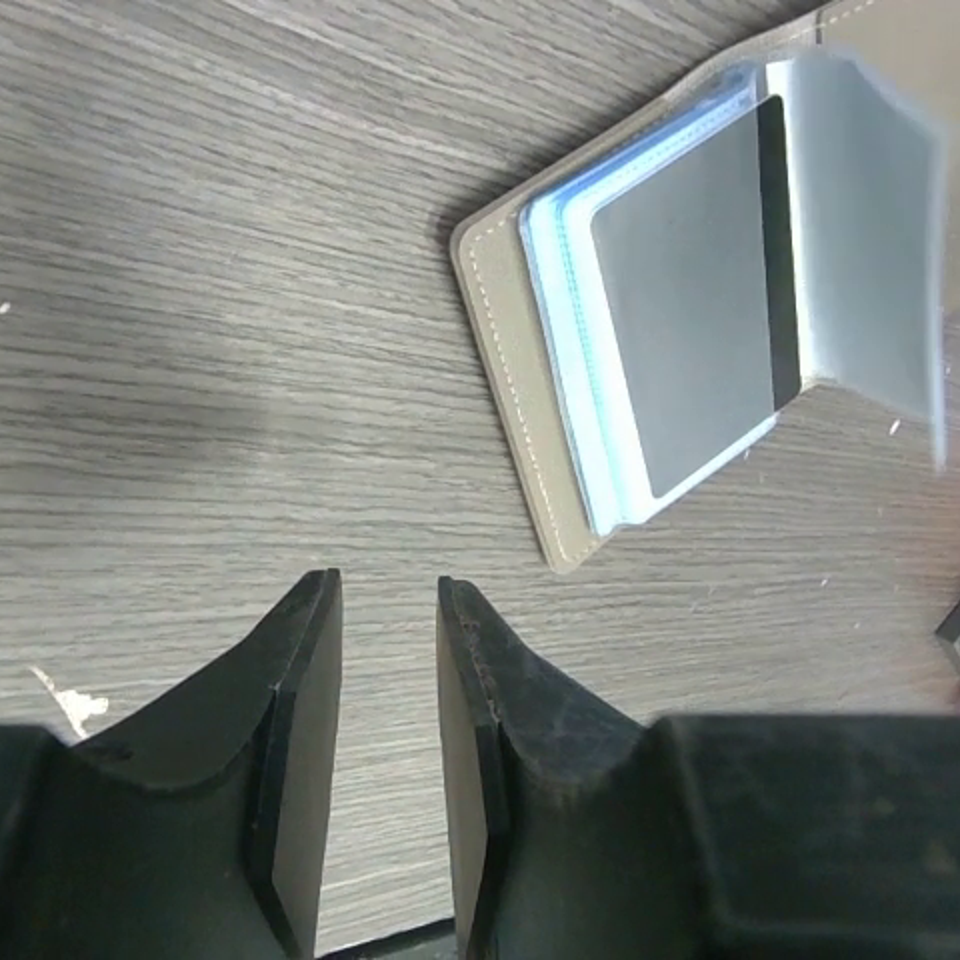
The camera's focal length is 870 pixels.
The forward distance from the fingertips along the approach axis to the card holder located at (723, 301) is 3.3 inches.
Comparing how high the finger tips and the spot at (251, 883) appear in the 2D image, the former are higher.
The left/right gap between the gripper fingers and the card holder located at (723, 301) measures 3.2 inches right.
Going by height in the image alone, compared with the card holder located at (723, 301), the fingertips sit lower.
